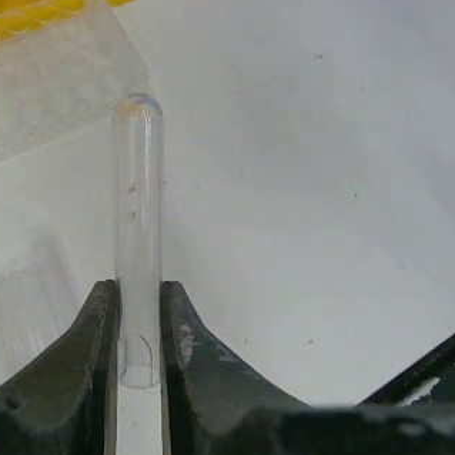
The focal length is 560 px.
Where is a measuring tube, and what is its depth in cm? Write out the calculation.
Location: (137, 113)
Endpoints: (116, 241), (160, 241)
Size in pixels = 160 - 116 = 44 px
Real size: about 1.1 cm
Distance from the camera = focal length * real size / size in pixels = 560 * 1.1 / 44 = 14.0 cm
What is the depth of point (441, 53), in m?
0.425
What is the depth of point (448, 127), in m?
0.403
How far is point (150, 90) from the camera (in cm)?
37.1
